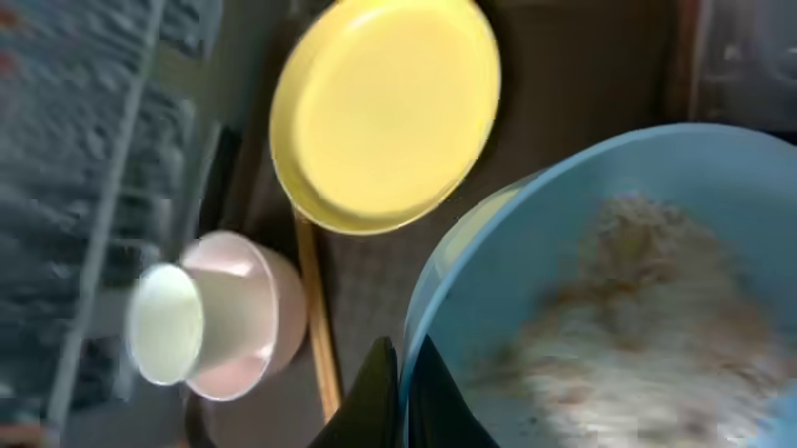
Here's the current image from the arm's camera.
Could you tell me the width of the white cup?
That'd be about 6.3 cm.
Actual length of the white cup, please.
9.9 cm, roughly.
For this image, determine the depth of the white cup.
It's roughly 25.8 cm from the lens.
